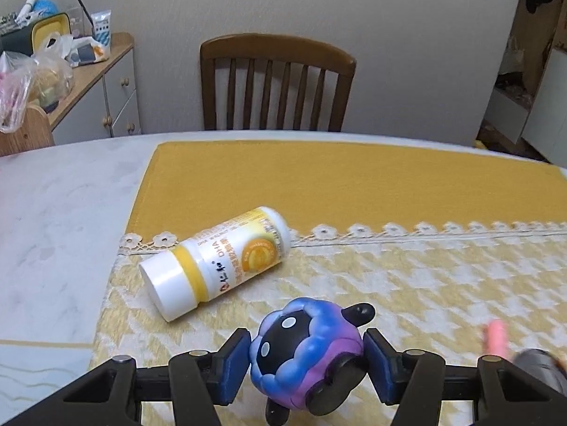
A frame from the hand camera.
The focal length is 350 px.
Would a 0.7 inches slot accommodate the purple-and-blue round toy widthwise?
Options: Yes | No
No
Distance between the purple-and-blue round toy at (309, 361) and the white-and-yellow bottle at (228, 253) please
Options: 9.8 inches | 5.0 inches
5.0 inches
